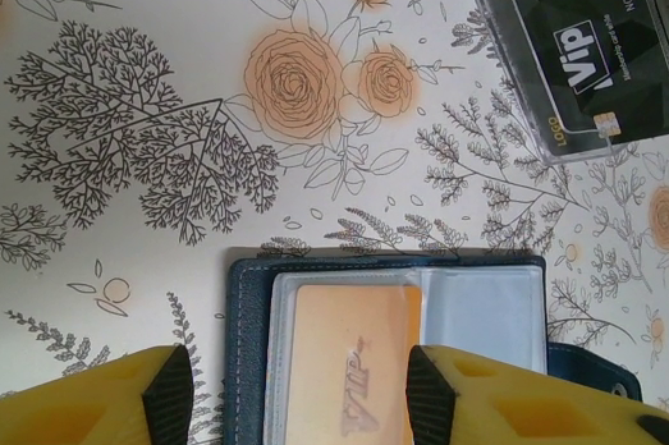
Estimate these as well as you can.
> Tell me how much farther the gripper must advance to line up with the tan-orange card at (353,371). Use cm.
Roughly 5.8 centimetres
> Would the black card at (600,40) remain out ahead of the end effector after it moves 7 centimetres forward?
Yes
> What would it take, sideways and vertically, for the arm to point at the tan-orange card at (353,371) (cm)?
2.0 centimetres to the right, then 6.1 centimetres down
